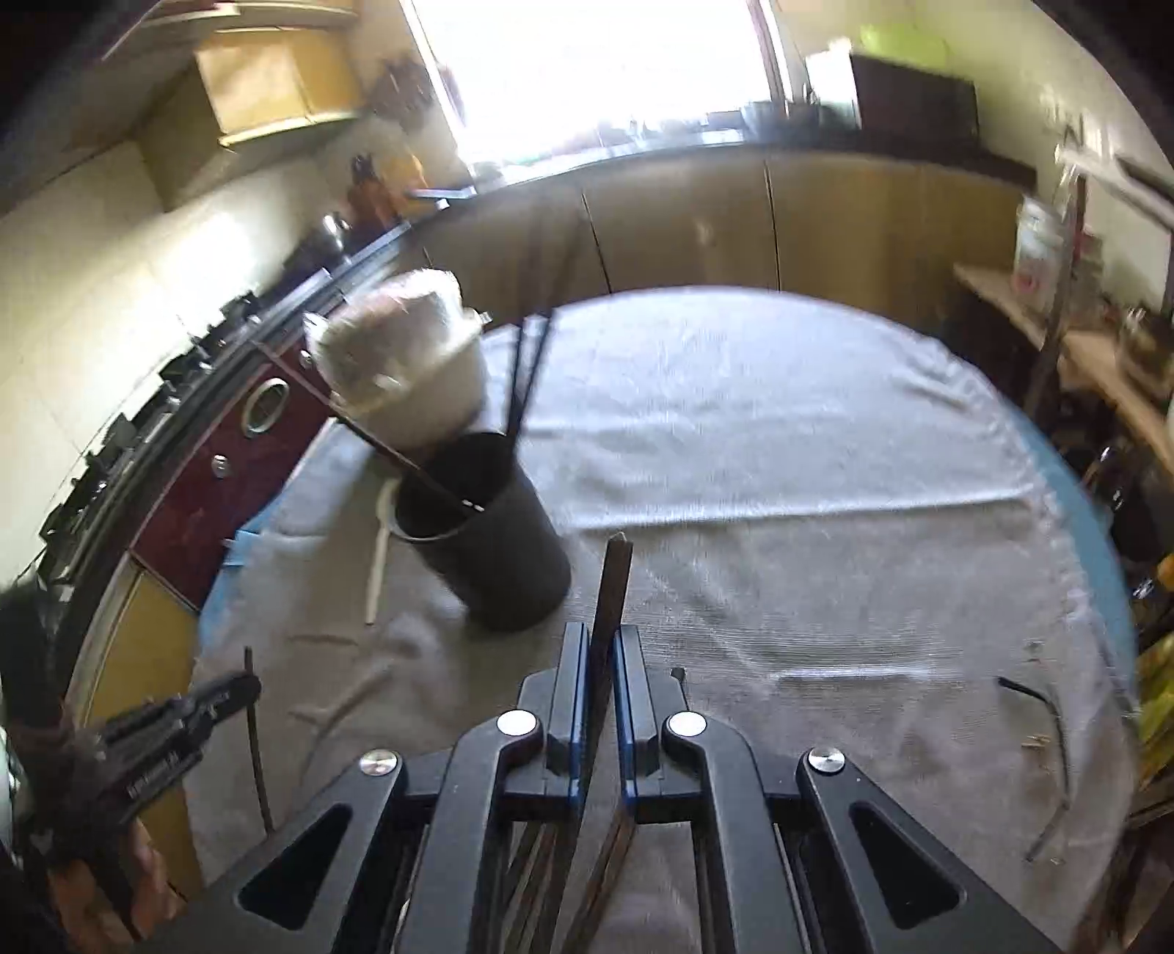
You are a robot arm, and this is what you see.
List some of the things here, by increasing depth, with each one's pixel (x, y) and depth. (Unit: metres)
1. black cup: [506, 561]; 0.236 m
2. clear plastic bag: [372, 350]; 0.356 m
3. white plastic container: [444, 398]; 0.411 m
4. metal pot: [326, 244]; 1.023 m

